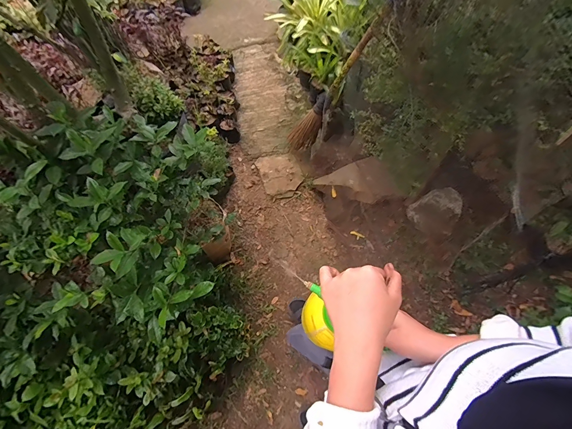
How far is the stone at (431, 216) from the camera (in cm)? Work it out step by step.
Edges: (406, 212), (462, 212)
Actual span ≈ 27.2 cm
Span in the image = 462 - 406 = 56 px
Focal length ≈ 300 px
Depth = focal length × actual span / span in the image = 300 × 27.2 / 56 = 145.7 cm
